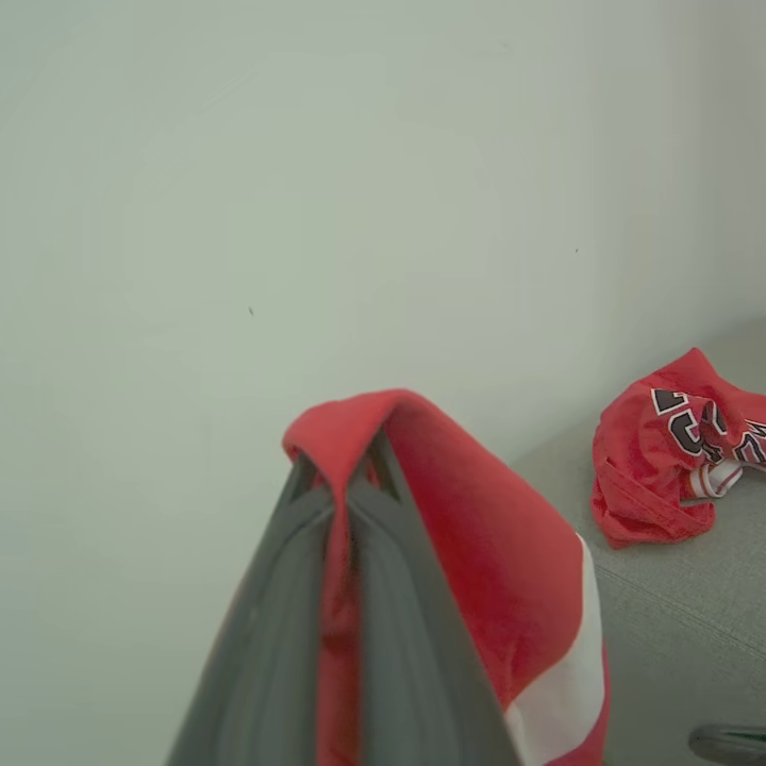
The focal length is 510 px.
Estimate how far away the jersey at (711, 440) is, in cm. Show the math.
Actual size: about 14.3 cm
Edge pixels: (686, 354), (727, 492)
Apparent size = sqrt((727 - 686)^2 + (492 - 354)^2) = 144 px
Distance = focal length * actual size / apparent size = 510 * 14.3 / 144 = 50.6 cm
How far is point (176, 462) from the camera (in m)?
0.575
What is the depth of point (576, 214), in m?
0.817
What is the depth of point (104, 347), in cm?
51.5
